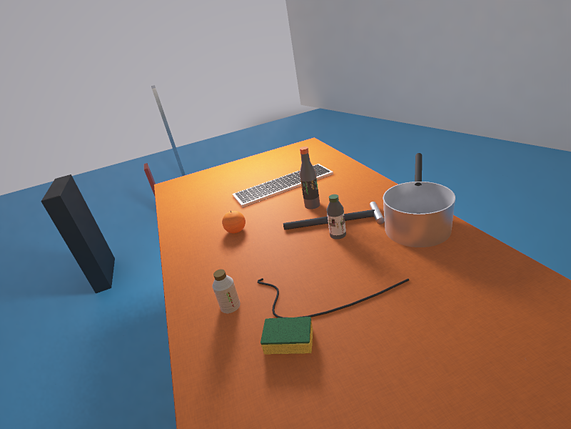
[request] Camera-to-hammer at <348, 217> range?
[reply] ~1178 mm
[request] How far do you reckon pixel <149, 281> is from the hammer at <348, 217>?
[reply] ~1834 mm
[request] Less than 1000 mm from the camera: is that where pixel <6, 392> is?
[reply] no
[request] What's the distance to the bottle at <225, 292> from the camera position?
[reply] ~876 mm
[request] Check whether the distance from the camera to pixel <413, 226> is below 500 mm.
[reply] no
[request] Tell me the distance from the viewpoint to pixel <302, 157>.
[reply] ~1222 mm
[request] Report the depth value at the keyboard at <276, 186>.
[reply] ~1485 mm
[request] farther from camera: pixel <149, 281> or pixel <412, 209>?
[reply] pixel <149, 281>
